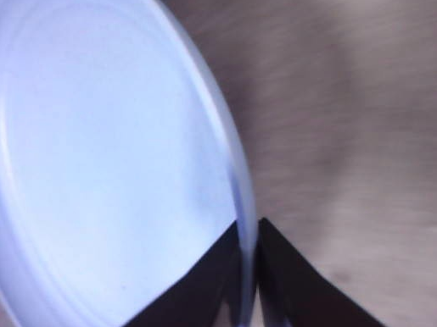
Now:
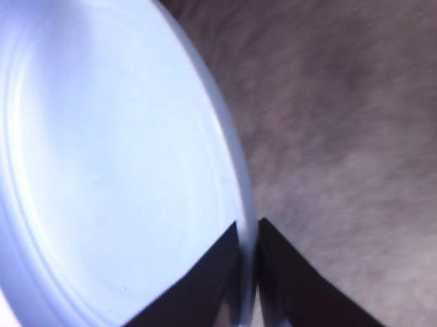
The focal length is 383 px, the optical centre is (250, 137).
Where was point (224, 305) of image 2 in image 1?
on the gripper
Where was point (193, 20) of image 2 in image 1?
out of view
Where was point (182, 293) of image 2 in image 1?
on the gripper
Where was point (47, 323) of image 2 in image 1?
out of view
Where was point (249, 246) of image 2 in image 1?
on the gripper
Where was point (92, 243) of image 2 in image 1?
out of view
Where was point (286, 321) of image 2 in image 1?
on the gripper
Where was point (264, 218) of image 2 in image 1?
on the gripper
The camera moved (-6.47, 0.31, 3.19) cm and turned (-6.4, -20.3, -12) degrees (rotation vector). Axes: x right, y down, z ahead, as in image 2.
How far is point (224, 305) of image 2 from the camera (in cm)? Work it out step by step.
In image 1: it moves with the camera, so can't triangulate
Depth by eye ~ 7.7 cm
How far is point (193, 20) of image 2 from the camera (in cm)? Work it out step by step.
In image 1: out of view, so can't triangulate
Depth by eye ~ 26.3 cm
